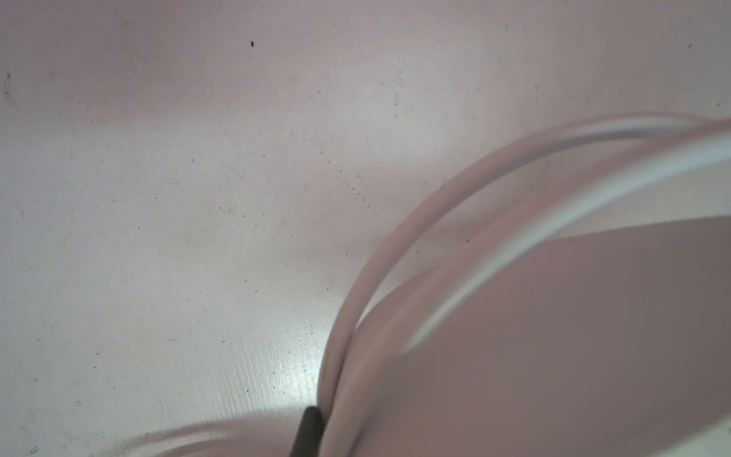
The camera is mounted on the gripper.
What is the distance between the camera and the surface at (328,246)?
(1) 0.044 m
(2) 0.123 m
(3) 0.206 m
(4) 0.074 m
3
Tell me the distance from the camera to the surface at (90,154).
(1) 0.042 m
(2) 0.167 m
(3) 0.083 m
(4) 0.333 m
2
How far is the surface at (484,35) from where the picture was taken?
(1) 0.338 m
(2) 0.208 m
2
